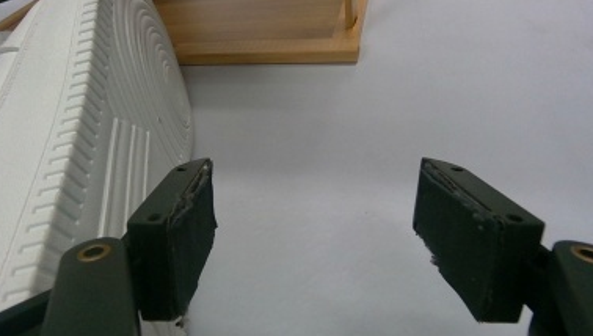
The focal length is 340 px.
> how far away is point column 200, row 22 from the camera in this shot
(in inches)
13.0
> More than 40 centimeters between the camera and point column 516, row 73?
Nope
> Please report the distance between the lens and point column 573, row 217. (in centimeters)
15.3
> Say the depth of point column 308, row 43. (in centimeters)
26.0
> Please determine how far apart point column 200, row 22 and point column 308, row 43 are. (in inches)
5.3
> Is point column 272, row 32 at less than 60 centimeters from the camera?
Yep
